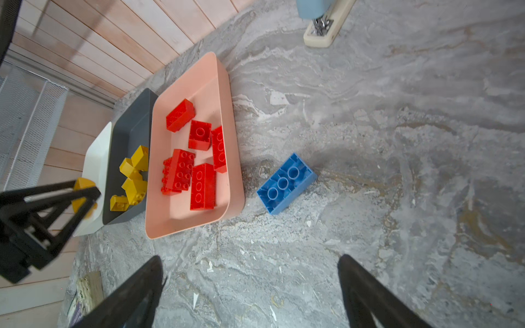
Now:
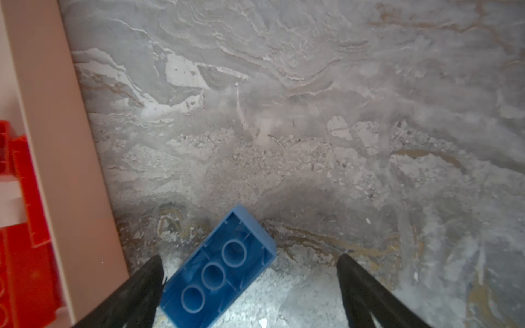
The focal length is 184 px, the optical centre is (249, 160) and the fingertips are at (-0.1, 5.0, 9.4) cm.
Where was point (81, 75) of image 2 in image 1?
[234, 106]
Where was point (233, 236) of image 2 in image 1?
[293, 165]
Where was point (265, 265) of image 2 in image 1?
[307, 177]
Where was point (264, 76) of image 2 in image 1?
[318, 94]
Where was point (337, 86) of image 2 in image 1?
[360, 93]
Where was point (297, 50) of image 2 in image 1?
[338, 78]
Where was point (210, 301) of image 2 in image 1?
[280, 194]
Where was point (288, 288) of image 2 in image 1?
[325, 204]
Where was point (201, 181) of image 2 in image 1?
[281, 148]
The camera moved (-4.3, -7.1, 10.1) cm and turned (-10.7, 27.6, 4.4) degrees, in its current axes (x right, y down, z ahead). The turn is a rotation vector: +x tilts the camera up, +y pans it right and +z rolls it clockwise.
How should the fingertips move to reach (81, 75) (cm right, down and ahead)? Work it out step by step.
Match in image 1: (234, 106)
Lens distortion: small
With the camera's turn undone = (234, 106) rotated by (10.7, -27.6, -4.4) degrees = (119, 56)
Disparity in x = 119 - 81 = 38 px
Pixels from centre = 119 - 249 = -130 px
Depth = (focal length · move right - pixels from centre · move ahead) / disparity = (184 · (-4.3) - (-130) · 10.1) / 38 = (-791.2 - (-1313)) / 38 = 521.8 / 38 = 13.7 cm
Right of the camera ≈ -12.6 cm
Down from the camera ≈ -6.0 cm
Offset = (right, down, depth) - fingertips = (-12.6, -6.0, 13.7) - (-0.1, 5.0, 9.4) = (-12.5, -11.0, 4.3) cm
If I closed now, would that point be between the fingertips? no
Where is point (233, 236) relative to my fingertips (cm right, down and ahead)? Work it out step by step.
Match in image 1: (293, 165)
Lens distortion: small
With the camera's turn undone = (293, 165) rotated by (10.7, -27.6, -4.4) degrees = (201, 130)
Disparity in y = 130 - 236 = -106 px
Pixels from centre = 130 - 160 = -30 px
Depth = (focal length · move down - pixels from centre · move ahead) / disparity = (184 · (-7.1) - (-30) · 10.1) / (-106) = (-1306.4 - (-303)) / (-106) = -1003.4 / (-106) = 9.5 cm
Right of the camera ≈ -0.8 cm
Down from the camera ≈ 3.7 cm
Offset = (right, down, depth) - fingertips = (-0.8, 3.7, 9.5) - (-0.1, 5.0, 9.4) = (-0.7, -1.3, 0.1) cm
If I closed now, would that point be between the fingertips? maybe
